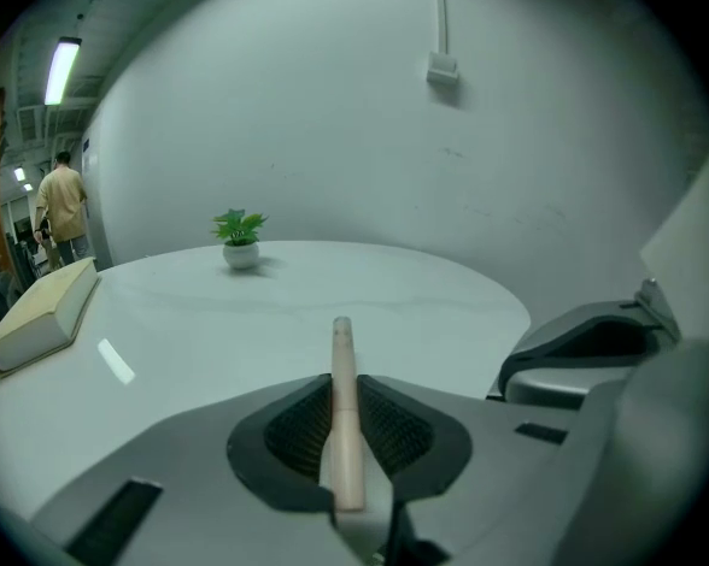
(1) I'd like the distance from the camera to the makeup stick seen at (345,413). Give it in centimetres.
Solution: 9.3 cm
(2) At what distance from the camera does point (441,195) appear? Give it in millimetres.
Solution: 510 mm
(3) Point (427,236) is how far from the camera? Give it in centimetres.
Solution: 57.3 cm
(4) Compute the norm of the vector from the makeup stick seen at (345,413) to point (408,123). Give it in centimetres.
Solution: 66.8 cm
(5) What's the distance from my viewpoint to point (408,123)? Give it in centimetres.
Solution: 42.9 cm
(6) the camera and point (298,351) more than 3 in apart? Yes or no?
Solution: Yes
